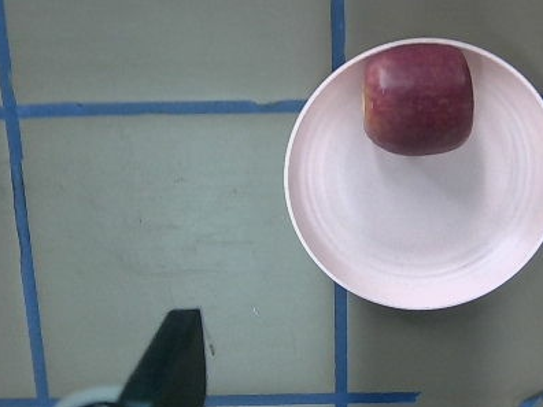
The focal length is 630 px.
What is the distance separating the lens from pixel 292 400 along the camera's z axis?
507 mm

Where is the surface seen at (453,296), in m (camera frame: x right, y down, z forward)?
(0.134, 0.069, 0.461)

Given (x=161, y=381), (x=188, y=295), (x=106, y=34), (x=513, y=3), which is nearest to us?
(x=161, y=381)

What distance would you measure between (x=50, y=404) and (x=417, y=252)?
0.311 meters

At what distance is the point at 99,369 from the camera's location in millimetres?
516

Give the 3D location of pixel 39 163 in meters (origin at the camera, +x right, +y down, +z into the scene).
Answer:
(-0.169, -0.030, 0.487)

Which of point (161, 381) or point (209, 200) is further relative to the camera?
point (209, 200)

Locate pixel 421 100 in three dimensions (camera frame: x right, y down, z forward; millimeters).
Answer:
(89, -61, 368)

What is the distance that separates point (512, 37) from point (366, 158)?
135 millimetres

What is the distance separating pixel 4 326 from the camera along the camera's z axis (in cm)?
51.7

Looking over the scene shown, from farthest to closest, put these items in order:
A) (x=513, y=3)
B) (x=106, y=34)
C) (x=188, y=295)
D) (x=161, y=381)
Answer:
(x=188, y=295)
(x=106, y=34)
(x=513, y=3)
(x=161, y=381)

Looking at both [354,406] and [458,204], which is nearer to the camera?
[458,204]

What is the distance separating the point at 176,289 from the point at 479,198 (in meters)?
0.238

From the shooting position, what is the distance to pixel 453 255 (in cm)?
46.3

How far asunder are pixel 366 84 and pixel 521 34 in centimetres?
13.7

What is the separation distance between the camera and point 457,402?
1.622 feet

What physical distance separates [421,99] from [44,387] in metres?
0.368

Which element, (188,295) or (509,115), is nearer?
(509,115)

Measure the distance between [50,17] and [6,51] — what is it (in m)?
0.041

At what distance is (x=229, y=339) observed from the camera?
1.646 feet

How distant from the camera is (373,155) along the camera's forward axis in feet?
1.491

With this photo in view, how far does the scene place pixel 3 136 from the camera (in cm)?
48.6

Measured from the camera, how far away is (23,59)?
0.471 m
